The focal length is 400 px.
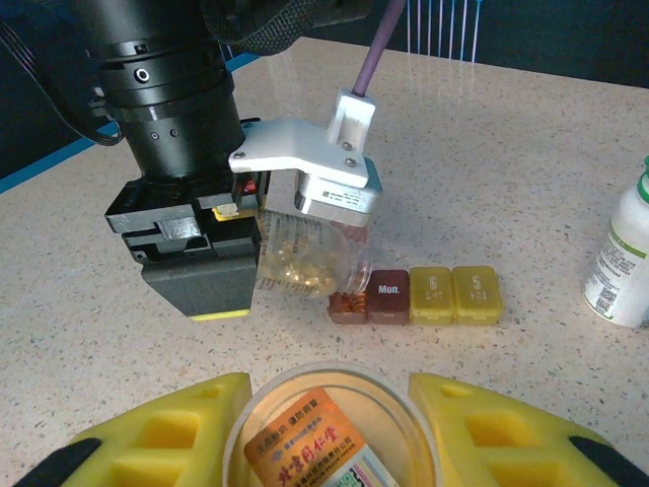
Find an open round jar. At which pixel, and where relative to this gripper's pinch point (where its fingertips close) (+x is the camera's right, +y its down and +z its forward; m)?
[325, 430], offset (-0.002, -0.002, -0.022)

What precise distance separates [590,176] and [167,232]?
14.27 inches

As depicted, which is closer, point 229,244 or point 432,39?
point 229,244

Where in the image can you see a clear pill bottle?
[305,264]

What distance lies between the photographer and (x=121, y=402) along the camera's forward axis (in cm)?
28.1

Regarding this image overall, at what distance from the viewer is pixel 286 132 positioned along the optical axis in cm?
21.0

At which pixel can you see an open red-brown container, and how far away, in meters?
(347, 305), 0.279 meters

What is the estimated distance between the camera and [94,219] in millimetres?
452

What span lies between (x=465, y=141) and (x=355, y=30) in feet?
1.211

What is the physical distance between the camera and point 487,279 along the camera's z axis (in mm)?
270

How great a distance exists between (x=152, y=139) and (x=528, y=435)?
180mm

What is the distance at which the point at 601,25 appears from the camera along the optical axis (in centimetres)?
43.4

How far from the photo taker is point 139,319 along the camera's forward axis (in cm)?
33.3

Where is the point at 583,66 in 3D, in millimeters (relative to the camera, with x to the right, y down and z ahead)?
(307, -216, 468)

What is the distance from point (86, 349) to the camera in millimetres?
320

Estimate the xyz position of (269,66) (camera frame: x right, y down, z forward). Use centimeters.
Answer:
(-9.9, -31.6, 69.1)

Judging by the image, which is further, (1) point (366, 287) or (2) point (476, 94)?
(2) point (476, 94)

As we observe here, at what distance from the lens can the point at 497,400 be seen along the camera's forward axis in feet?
0.246

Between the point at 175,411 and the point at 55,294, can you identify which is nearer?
the point at 175,411

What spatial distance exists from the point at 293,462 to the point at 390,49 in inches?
27.19
